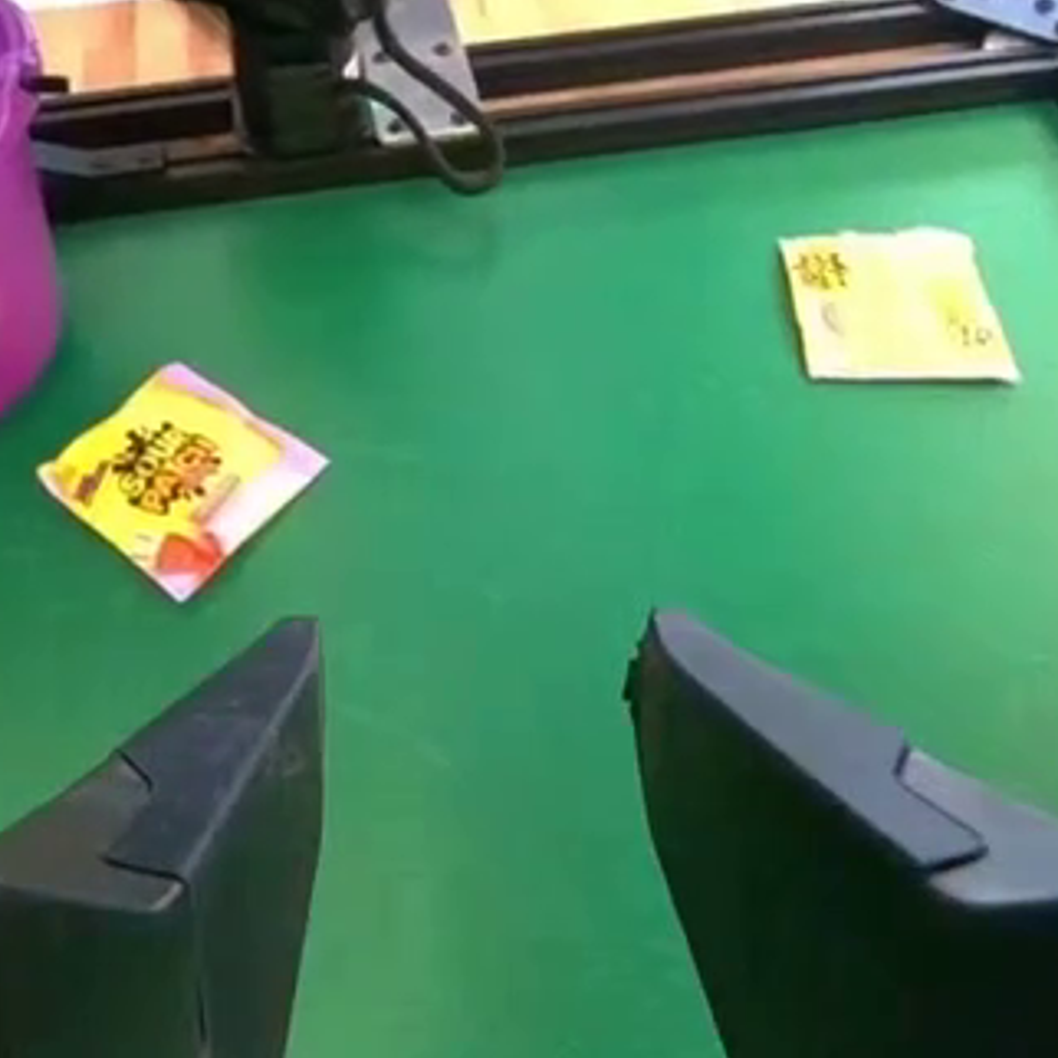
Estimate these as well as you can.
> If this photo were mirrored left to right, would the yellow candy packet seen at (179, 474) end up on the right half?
yes
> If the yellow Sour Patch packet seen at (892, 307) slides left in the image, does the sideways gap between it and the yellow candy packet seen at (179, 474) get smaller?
yes
